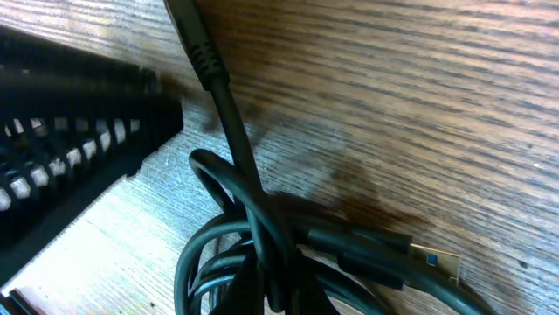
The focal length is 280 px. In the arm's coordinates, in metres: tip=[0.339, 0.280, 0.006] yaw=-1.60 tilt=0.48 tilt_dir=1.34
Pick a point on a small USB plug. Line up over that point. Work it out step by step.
Small USB plug: at (443, 261)
Where the gripper would land: (298, 233)
Error right in the image ≈ 0.049 m
Error up in the image ≈ 0.006 m, ignoring height (the point only appears below the landing spot because of the viewpoint)
Image right, in the arm's axes = (cos(yaw), sin(yaw)) = (cos(-1.60), sin(-1.60)) = (-0.029, -1.000)
Image up, in the arm's axes = (-sin(yaw), cos(yaw)) = (1.000, -0.029)
Move = error right × image right + error up × image up = 0.049 × (-0.029, -1.000) + 0.006 × (1.000, -0.029) = (0.005, -0.049) m
Goal = tip + move = (0.339, 0.280) + (0.005, -0.049) = (0.344, 0.231) m
Distance to move = √(0.005² + (-0.049)²) = 0.049 m
Already lined up (within 0.02 m)? 0.049 ≥ 0.02, so no
